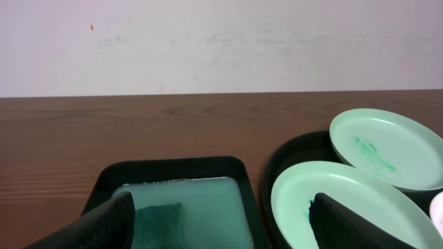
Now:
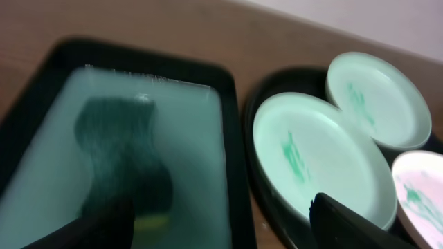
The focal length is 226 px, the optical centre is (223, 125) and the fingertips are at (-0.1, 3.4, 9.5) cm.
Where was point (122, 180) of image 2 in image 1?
out of view
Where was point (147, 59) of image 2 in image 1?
[170, 167]
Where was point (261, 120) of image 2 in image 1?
[279, 195]
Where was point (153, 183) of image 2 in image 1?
out of view
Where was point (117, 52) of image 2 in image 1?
[146, 168]
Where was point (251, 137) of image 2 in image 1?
[272, 216]
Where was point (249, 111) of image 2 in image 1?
[265, 191]
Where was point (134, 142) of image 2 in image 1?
[168, 243]
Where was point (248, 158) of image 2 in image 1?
[274, 238]
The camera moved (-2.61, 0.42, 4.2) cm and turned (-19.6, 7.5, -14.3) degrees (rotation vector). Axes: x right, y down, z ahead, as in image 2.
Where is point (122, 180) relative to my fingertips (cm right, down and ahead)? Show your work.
In image 1: out of view, so can't triangulate
Estimated depth ≈ 17.6 cm
Right of the camera = (x - centre x) · depth / focal length = (122 - 223) · 17.6 / 226 = -7.9 cm
Down from the camera = (y - centre y) · depth / focal length = (180 - 125) · 17.6 / 226 = 4.3 cm
From the fingertips = (right, down, depth) - fingertips = (-7.9, 4.3, 17.6) - (-0.1, 3.4, 9.5) = (-7.8, 0.9, 8.1) cm
Would the fingertips close on that exact spot? no
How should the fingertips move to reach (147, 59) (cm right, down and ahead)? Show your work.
In image 1: (170, 167)
Lens distortion: small, but the point shifts too little to triangulate reliably
Estimated depth ≈ 26.4 cm
Right of the camera = (x - centre x) · depth / focal length = (147 - 223) · 26.4 / 226 = -8.9 cm
Down from the camera = (y - centre y) · depth / focal length = (59 - 125) · 26.4 / 226 = -7.7 cm
From the fingertips = (right, down, depth) - fingertips = (-8.9, -7.7, 26.4) - (-0.1, 3.4, 9.5) = (-8.8, -11.1, 16.9) cm
Would the fingertips close on that exact spot? no
